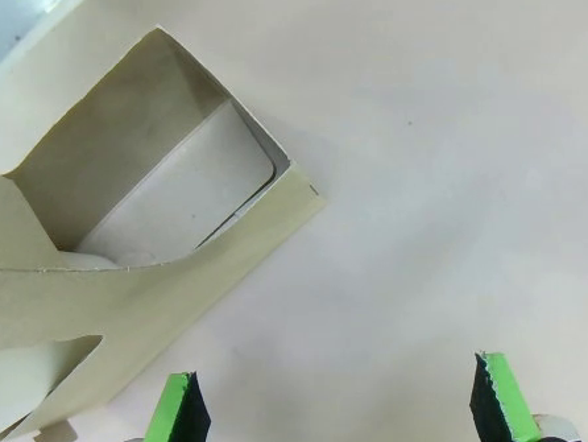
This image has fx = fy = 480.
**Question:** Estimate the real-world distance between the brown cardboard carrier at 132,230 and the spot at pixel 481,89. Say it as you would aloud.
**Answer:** Twenty-one centimetres.

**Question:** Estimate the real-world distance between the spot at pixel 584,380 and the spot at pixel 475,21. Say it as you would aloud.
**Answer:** Twenty-one centimetres.

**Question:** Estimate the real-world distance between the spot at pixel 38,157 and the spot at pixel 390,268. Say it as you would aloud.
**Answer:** Eighteen centimetres.

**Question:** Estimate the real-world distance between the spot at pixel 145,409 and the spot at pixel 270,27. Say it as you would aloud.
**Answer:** Twenty-four centimetres.

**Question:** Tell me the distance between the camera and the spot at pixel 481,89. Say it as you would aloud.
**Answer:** Twenty-four centimetres.

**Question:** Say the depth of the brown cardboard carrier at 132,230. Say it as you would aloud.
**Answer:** Twenty-seven centimetres.

